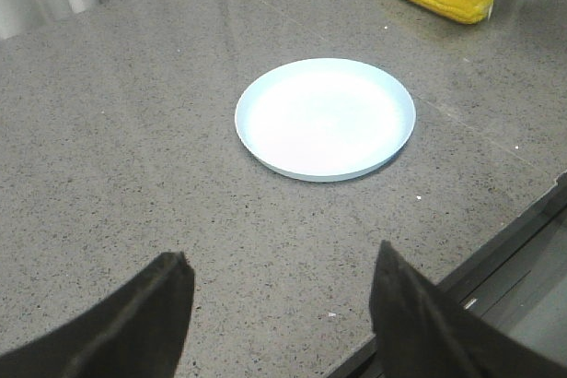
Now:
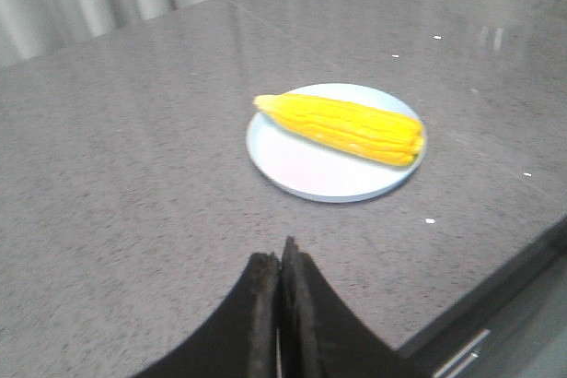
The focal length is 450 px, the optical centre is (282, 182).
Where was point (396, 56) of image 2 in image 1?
[386, 28]
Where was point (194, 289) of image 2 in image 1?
hidden
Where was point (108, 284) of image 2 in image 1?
[96, 270]
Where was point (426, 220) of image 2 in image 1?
[415, 197]
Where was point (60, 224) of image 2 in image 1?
[45, 210]
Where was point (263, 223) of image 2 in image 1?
[252, 205]
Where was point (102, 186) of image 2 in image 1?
[87, 171]
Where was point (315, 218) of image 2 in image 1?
[304, 198]
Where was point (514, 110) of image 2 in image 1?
[505, 81]
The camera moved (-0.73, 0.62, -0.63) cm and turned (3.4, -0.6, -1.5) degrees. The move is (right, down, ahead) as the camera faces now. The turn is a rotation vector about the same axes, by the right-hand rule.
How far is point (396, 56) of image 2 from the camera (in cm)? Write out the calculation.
In image 1: (386, 28)
Lens distortion: small
Corrected for the turn = (386, 28) rotated by (-3.4, 0.6, 1.5) degrees = (393, 60)
Disparity in y = 60 - 56 = 4 px, too small to triangulate
Estimated depth ≈ 60.6 cm
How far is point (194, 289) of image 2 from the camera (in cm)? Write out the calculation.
In image 1: hidden, so can't triangulate
Estimated depth ≈ 36.9 cm
